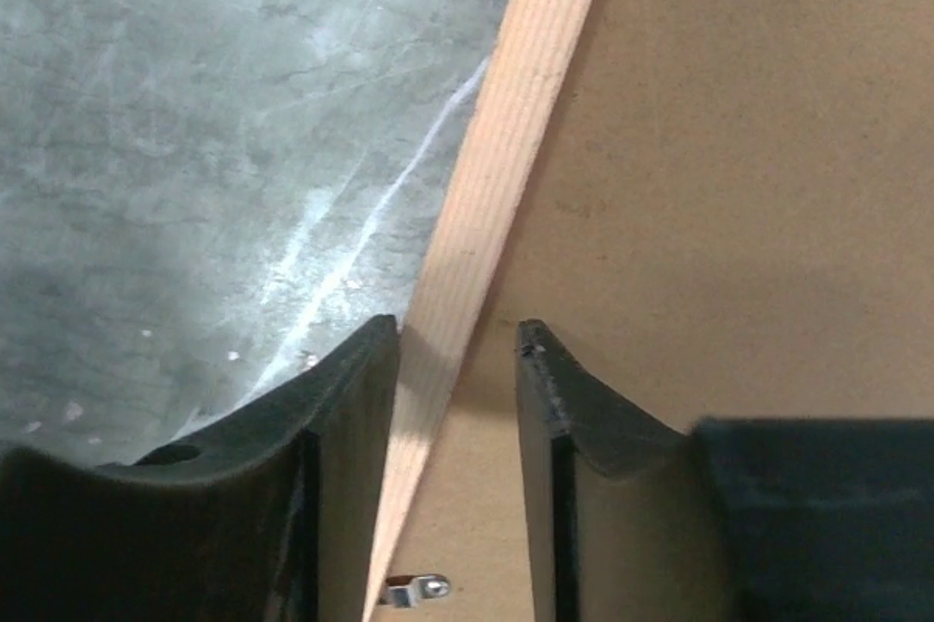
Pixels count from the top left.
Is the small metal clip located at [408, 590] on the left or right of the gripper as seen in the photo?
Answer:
left
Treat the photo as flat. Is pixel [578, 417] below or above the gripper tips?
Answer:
below
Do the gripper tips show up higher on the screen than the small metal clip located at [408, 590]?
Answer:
yes
